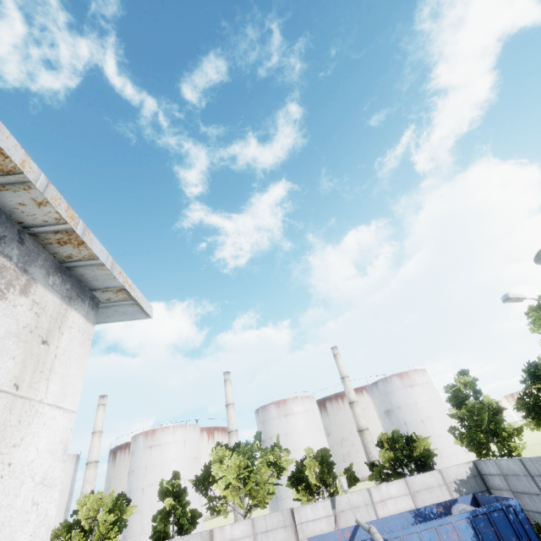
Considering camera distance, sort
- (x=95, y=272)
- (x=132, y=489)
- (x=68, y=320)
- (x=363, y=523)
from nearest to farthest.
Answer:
(x=68, y=320) < (x=95, y=272) < (x=363, y=523) < (x=132, y=489)

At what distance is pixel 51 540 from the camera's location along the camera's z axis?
830 inches

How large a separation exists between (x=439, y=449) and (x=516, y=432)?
3266 cm

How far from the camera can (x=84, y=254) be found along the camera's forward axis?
271 cm

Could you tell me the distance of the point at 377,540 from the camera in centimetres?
1385

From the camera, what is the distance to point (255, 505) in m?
24.5

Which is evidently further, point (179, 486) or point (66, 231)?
point (179, 486)

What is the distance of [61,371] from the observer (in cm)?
252

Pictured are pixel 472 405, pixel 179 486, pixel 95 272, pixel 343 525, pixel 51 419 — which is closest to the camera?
pixel 51 419

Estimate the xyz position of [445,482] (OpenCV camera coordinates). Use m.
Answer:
(13.58, 16.48, 21.05)

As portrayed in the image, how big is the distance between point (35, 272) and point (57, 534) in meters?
31.2

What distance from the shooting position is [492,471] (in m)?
20.0

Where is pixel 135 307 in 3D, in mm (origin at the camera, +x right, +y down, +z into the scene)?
(-1788, 488, 3588)

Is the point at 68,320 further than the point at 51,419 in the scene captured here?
Yes

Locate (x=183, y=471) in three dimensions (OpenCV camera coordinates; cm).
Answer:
(-1559, 3576, 4819)

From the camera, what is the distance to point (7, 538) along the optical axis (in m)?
1.78

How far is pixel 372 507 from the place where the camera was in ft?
67.1

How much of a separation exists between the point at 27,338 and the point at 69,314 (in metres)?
0.57

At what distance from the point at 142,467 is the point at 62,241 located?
198ft

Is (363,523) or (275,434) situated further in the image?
(275,434)

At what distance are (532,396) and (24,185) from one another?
92.3 ft

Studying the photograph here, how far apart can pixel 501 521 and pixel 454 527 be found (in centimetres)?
258

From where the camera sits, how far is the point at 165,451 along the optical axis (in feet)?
160
